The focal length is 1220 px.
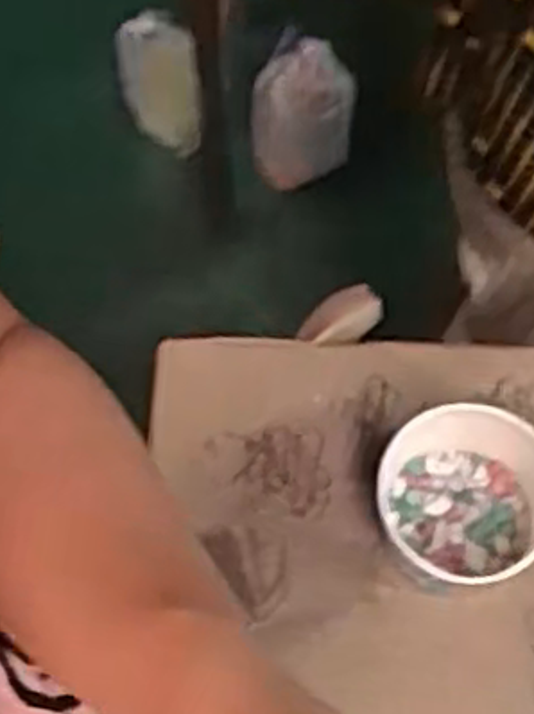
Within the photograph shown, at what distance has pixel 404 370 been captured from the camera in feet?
2.43

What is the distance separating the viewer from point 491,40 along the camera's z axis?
2.622ft

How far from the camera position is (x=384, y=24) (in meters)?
1.47

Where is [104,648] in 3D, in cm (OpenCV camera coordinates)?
(-4.0, 7.2, 30.9)

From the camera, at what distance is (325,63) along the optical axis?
5.073 feet

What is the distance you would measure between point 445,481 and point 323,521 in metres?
0.07

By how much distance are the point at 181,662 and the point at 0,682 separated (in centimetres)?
25.0

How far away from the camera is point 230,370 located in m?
0.73

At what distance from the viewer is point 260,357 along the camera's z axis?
735mm

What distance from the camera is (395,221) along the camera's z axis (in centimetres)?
167.3

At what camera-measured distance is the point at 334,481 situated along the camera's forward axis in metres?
0.70

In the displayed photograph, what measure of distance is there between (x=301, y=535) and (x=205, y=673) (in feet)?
1.34

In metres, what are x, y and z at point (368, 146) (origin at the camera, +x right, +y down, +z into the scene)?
(0.136, -0.283, 1.618)

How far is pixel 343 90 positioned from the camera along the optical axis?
1.57 m

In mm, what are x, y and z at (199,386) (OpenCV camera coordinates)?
(-40, 17, 732)
